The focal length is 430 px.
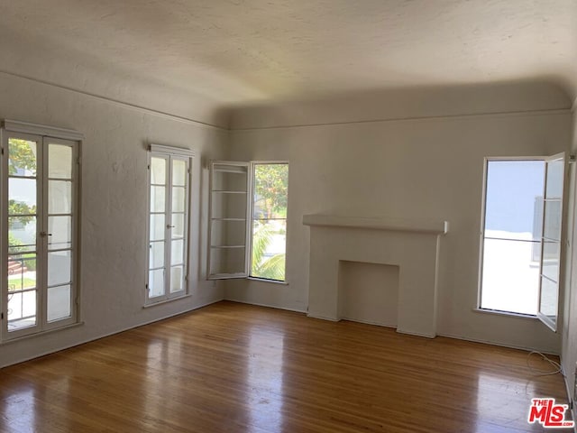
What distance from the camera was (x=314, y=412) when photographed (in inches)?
134

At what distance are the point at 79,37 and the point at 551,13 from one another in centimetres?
383

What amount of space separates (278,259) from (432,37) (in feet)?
13.6

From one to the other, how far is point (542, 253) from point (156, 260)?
4789mm

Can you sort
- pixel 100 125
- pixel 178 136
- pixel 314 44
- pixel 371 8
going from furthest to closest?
pixel 178 136 → pixel 100 125 → pixel 314 44 → pixel 371 8

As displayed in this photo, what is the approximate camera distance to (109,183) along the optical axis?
5.09 meters

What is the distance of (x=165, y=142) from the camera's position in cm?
584

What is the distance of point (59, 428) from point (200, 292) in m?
3.63

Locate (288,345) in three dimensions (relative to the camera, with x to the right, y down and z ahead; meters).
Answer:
(-0.01, 1.49, 4.97)

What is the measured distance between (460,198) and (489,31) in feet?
8.07

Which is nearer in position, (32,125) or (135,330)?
(32,125)

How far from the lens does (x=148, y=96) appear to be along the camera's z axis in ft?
18.0

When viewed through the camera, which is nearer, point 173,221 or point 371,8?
point 371,8

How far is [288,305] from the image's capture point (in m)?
6.62

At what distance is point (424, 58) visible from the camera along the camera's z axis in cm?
411

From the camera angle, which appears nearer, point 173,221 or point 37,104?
point 37,104

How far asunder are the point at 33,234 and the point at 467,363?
469 centimetres

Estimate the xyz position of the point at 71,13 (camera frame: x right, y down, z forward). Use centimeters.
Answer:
(-170, -159, 338)

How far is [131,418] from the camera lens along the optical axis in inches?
127

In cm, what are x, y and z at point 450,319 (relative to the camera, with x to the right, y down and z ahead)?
(207, 132, 550)

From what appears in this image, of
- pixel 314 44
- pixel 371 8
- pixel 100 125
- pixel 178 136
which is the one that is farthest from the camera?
pixel 178 136

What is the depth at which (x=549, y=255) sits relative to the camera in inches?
188

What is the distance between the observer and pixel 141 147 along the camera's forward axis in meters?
5.47
